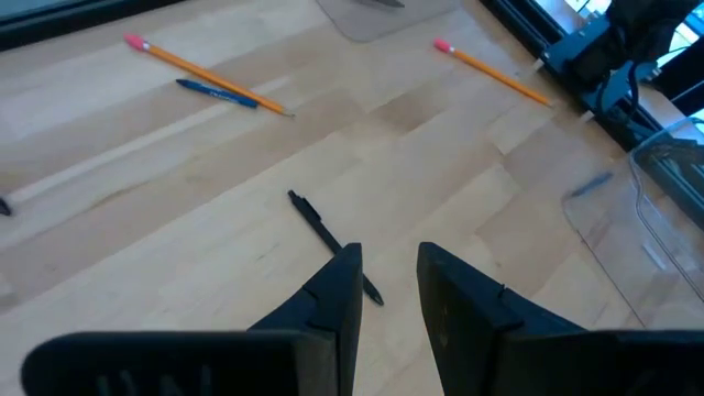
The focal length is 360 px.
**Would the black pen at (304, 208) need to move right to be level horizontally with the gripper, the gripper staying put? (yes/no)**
Yes.

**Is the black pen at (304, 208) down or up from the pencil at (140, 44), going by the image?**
down

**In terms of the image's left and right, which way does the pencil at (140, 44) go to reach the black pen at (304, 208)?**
right

